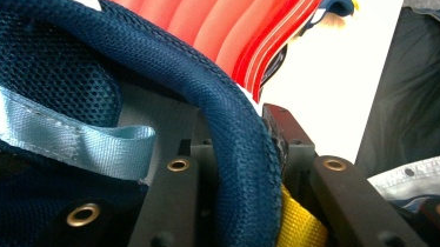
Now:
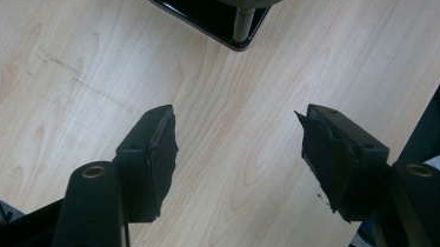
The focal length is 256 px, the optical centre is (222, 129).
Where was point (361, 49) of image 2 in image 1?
hidden
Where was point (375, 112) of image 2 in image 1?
hidden
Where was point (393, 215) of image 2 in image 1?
on the gripper
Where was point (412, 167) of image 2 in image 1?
on the gripper
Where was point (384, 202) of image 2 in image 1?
on the gripper
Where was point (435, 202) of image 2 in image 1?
on the gripper
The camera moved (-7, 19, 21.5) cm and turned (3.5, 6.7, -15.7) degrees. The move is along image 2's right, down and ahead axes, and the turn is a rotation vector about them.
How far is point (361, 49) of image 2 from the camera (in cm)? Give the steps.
Match in image 1: hidden, so can't triangulate
Depth by eye ≈ 27.9 cm
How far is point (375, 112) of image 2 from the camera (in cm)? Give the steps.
Match in image 1: hidden, so can't triangulate
Depth by eye ≈ 27.8 cm
